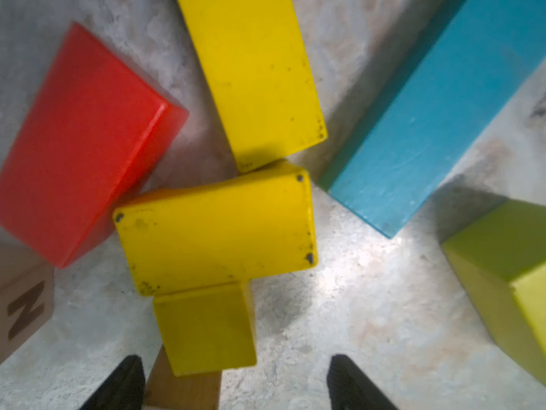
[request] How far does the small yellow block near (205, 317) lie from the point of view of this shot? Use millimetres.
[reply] 85 mm
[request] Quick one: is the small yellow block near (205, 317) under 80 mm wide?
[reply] Yes
